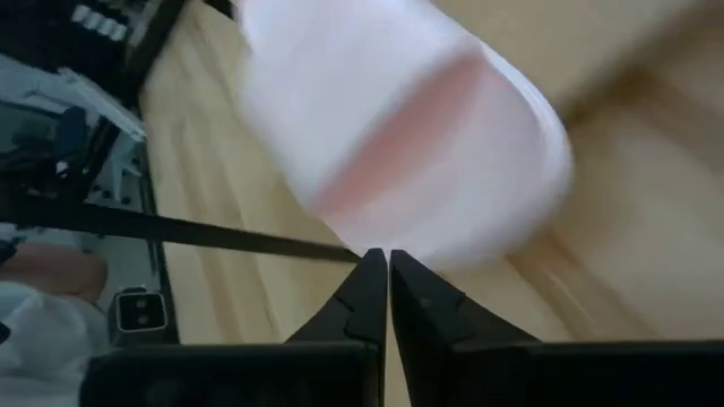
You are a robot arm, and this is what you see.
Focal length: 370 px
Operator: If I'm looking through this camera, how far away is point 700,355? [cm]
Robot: 3.6 centimeters
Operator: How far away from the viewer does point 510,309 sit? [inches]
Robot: 6.9 inches
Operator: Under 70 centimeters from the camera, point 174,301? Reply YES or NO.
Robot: YES
